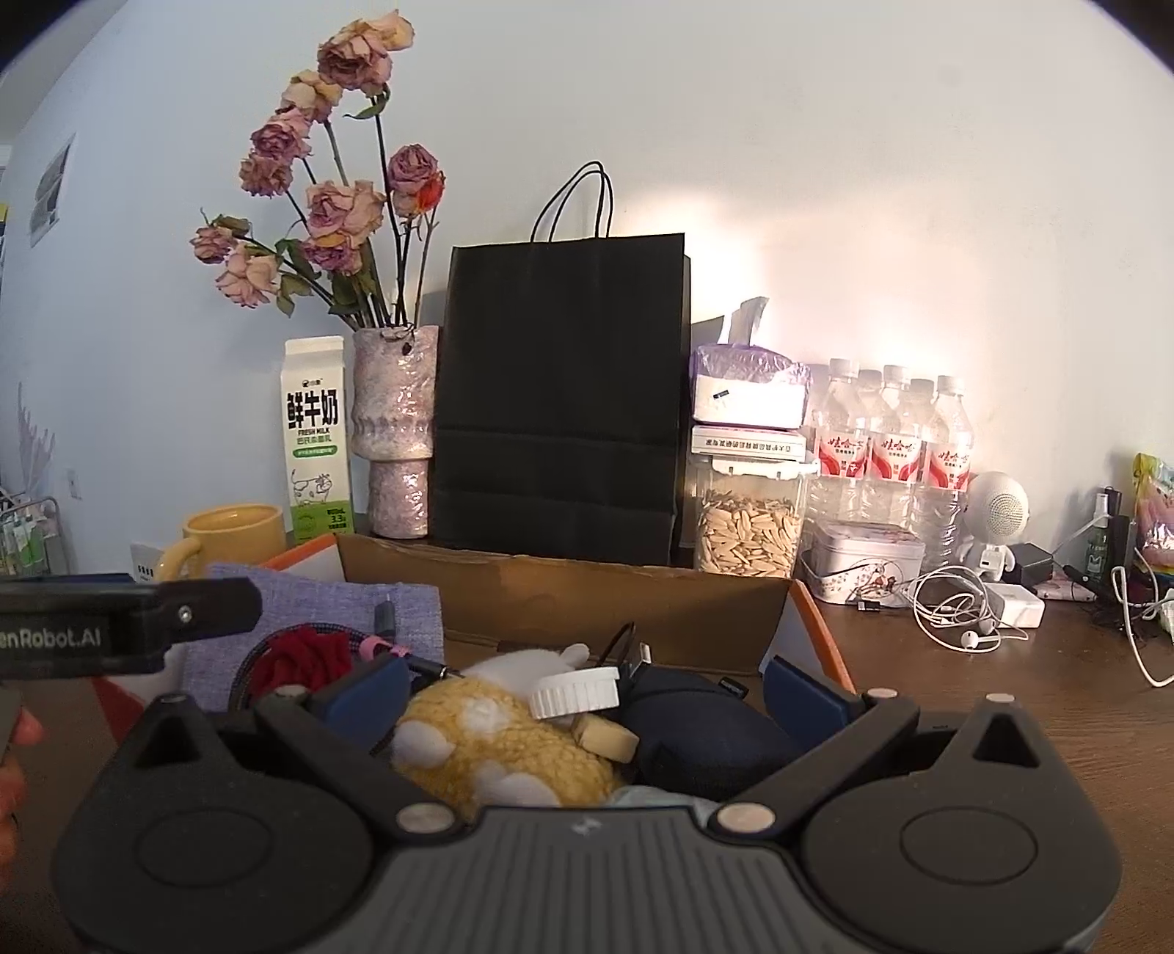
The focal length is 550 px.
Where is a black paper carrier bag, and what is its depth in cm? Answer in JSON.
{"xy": [564, 356], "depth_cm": 50.3}
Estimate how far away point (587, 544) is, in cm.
53.7
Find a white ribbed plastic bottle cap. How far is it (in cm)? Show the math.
Pixel: (585, 690)
Opposite edges: (529, 700), (617, 685)
Apparent size = √((617 − 529)² + (700 − 685)²) = 89 px
Actual size ≈ 3.6 cm
Distance from the camera = focal length × actual size ÷ apparent size = 550 × 3.6 ÷ 89 = 22.2 cm
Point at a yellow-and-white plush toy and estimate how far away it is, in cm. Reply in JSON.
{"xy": [467, 740], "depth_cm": 19.2}
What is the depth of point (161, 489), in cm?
87.9
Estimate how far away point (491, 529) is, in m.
0.561
